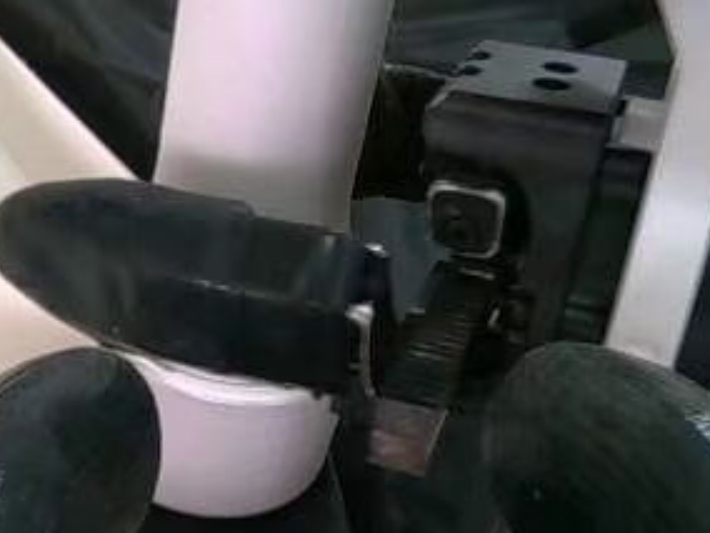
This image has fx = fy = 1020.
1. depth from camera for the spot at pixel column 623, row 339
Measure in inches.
5.8 inches.
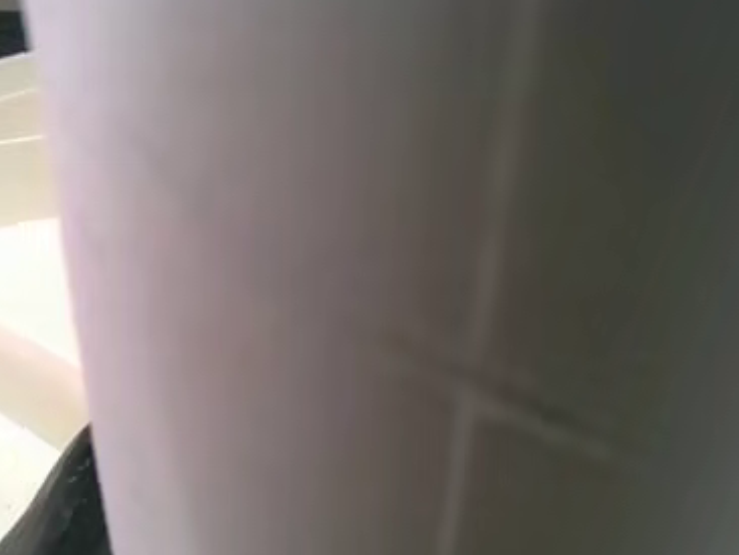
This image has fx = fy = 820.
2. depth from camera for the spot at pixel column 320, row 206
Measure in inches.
1.9 inches.
